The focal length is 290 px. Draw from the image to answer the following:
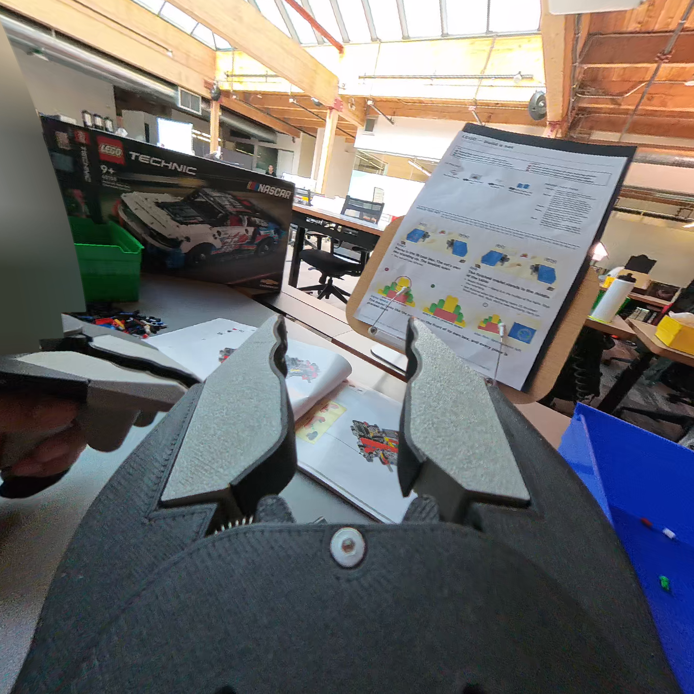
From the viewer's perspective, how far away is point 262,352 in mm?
106

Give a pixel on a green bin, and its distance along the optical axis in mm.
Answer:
(105,259), 475 mm

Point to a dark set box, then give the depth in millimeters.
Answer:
(188, 218), 650 millimeters

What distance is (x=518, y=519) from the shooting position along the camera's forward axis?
0.189ft

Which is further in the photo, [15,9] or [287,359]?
[15,9]

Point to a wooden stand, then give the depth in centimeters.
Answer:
(562, 334), 41.5 centimeters

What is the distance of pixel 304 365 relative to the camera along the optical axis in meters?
0.425

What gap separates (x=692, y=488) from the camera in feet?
1.041

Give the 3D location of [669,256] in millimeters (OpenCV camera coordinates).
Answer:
(5446, -1530, 4921)

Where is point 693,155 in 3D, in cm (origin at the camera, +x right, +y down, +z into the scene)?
(519.0, -287.3, 436.2)

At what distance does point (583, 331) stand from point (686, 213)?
594.0 cm

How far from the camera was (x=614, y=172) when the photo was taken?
468 millimetres

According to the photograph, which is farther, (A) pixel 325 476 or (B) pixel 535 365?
(B) pixel 535 365

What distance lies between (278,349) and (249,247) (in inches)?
26.87

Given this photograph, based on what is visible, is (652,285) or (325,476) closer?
(325,476)

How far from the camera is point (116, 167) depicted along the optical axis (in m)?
0.573

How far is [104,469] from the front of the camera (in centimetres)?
25.4

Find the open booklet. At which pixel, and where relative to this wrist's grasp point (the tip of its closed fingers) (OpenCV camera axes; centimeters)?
[360,443], offset (1.7, 12.9, 19.4)

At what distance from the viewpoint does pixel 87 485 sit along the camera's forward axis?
23.9 cm

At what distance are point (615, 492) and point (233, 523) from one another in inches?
18.67

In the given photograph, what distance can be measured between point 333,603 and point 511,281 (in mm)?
498
